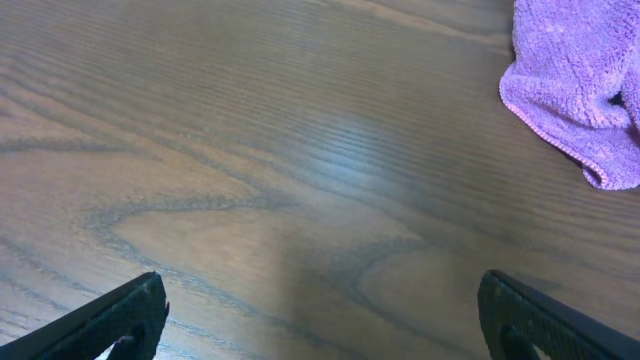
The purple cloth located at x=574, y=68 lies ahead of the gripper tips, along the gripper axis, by 17.1 cm.
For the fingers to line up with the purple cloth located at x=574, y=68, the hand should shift 18.3 cm right.
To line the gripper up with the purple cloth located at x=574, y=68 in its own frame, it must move 4.8 cm up.
